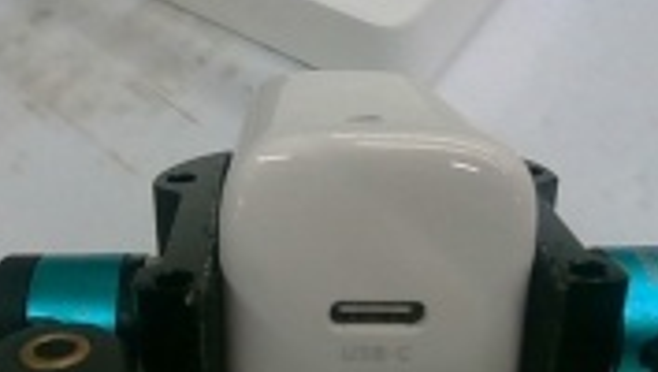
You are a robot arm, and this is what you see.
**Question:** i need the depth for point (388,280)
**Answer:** 8.7 cm

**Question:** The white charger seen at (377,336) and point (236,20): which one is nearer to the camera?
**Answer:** The white charger seen at (377,336)

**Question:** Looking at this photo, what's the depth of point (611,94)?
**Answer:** 21.8 cm

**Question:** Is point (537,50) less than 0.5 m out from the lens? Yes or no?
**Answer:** Yes

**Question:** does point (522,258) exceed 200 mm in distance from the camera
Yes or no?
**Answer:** No

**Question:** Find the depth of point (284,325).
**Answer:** 8.8 cm

